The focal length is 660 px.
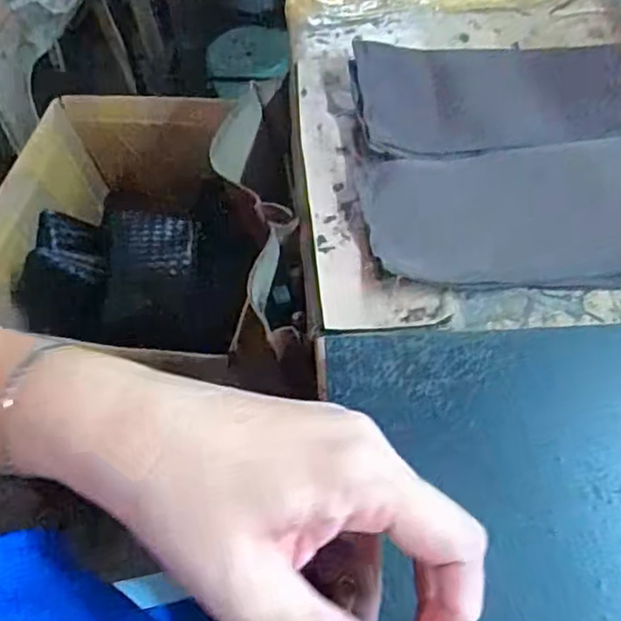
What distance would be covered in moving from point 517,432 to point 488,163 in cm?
22.3

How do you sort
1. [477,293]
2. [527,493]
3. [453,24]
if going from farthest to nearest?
1. [453,24]
2. [477,293]
3. [527,493]

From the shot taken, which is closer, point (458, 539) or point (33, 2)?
point (458, 539)

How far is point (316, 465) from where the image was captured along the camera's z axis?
7.62 inches

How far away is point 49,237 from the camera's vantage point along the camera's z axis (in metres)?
0.860

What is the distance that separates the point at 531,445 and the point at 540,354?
58 mm

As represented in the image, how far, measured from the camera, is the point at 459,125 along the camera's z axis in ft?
1.696

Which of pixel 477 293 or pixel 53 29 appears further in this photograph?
pixel 53 29

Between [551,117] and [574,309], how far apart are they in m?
0.177

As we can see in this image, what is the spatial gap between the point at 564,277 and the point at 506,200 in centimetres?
7.2

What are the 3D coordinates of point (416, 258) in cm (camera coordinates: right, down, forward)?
(7.0, -3.4, 43.9)

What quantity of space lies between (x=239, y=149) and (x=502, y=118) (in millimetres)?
222

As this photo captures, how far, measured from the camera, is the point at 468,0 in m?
0.649

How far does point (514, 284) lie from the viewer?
1.445 ft

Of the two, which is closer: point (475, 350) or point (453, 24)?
point (475, 350)

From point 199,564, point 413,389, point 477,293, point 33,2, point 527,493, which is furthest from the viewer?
point 33,2

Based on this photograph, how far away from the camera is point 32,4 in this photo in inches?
55.47

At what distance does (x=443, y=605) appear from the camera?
0.641 feet

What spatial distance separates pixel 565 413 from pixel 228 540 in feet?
0.800

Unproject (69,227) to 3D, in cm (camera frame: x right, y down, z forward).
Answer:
(-32.1, -11.0, 87.8)

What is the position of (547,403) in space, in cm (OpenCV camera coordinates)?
(13.3, 5.2, 37.1)

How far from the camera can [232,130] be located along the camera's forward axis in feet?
1.889

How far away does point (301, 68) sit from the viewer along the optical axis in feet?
1.947
